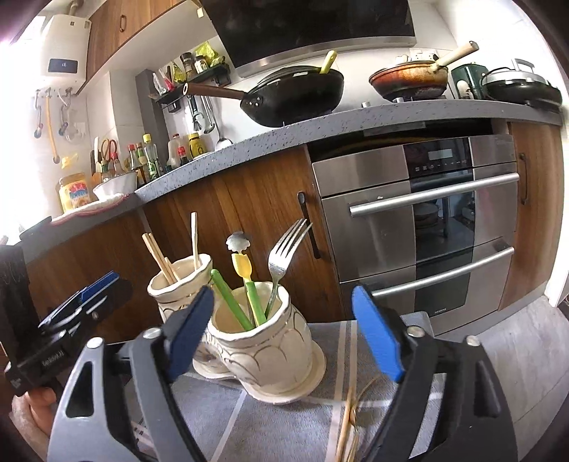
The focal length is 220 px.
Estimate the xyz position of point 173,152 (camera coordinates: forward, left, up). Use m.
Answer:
(0.903, 0.514, 0.382)

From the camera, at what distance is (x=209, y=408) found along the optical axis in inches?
7.54

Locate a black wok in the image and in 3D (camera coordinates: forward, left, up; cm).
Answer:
(295,96), at (52.8, -3.9, 38.3)

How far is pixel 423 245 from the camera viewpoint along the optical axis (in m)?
0.444

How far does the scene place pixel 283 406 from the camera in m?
0.184

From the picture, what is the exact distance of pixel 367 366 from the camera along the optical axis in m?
0.201

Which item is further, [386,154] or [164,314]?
[386,154]

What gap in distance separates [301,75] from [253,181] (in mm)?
341

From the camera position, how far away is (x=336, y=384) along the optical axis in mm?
193

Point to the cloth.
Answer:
(285, 426)

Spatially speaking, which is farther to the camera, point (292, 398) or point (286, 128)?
point (286, 128)

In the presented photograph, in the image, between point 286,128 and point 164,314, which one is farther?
point 286,128

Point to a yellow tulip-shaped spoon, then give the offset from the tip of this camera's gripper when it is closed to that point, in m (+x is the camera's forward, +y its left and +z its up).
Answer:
(242, 265), offset (0.085, 0.040, 0.004)

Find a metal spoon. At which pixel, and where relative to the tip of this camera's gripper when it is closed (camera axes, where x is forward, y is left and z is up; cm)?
(238, 242), offset (10.4, 4.7, 2.7)

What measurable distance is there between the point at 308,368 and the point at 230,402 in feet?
0.359

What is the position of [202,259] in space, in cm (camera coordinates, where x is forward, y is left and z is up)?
(23.5, 8.9, -3.0)

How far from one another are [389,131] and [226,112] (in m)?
0.786

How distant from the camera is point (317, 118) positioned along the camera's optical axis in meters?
0.365

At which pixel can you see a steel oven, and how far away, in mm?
(427, 231), 431 mm

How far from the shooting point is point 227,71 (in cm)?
82.5

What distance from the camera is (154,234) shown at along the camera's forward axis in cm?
55.5

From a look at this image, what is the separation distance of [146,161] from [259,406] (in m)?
0.929

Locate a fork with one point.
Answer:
(285,252)
